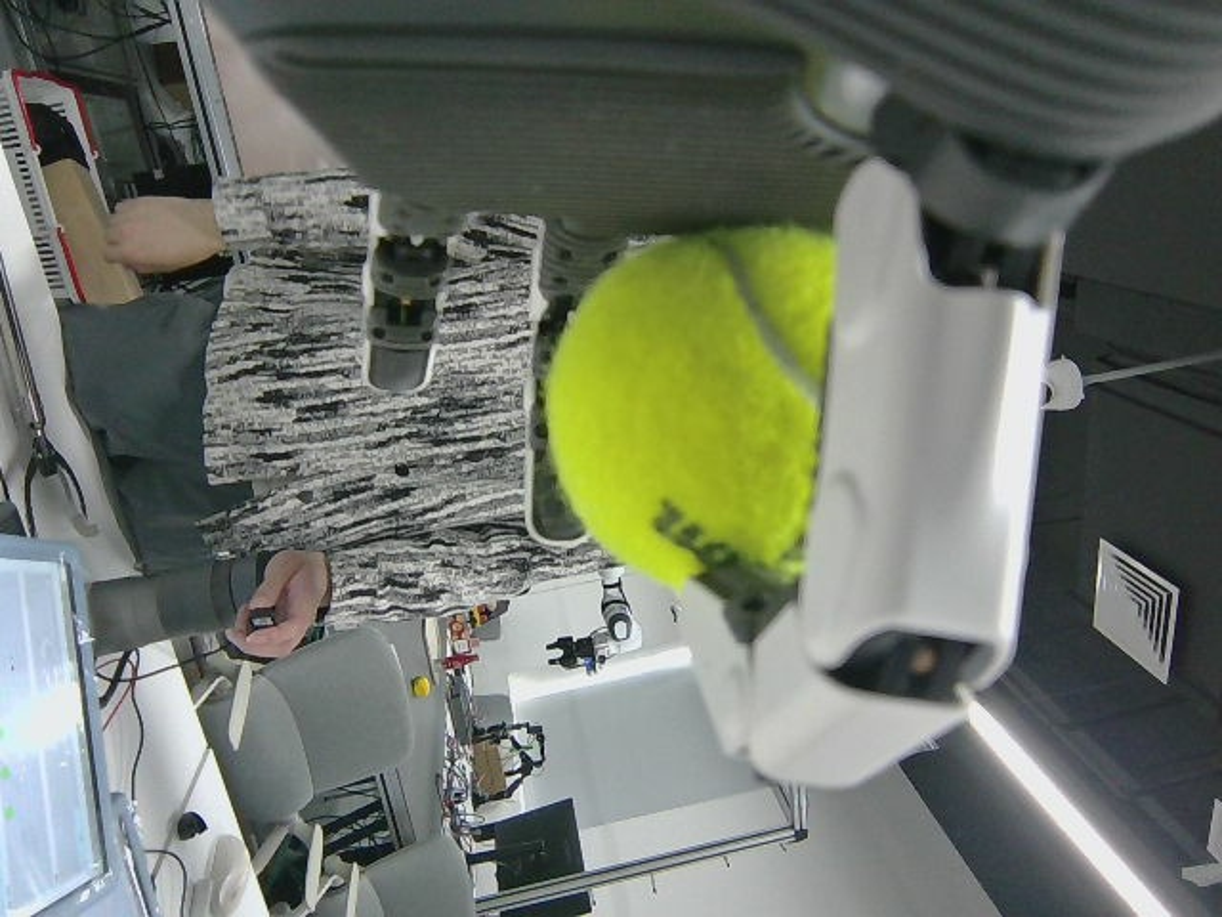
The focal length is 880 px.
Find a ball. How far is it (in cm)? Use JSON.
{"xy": [695, 404], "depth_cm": 9.9}
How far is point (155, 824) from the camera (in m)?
1.07
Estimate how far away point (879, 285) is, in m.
0.07
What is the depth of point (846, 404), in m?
0.07
